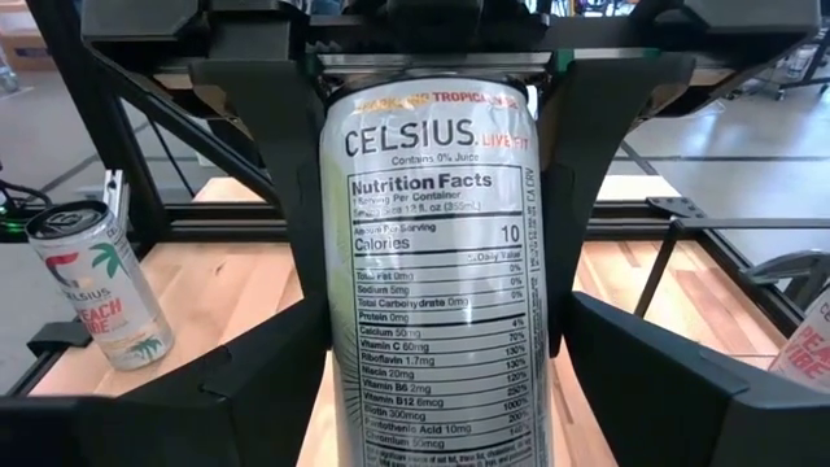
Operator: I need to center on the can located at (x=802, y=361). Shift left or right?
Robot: right
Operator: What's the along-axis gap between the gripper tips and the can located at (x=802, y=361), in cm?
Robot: 12.8
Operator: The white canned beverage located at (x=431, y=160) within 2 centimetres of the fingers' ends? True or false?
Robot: false
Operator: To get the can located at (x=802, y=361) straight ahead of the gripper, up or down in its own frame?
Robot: down
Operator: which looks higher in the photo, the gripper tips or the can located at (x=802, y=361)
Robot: the gripper tips
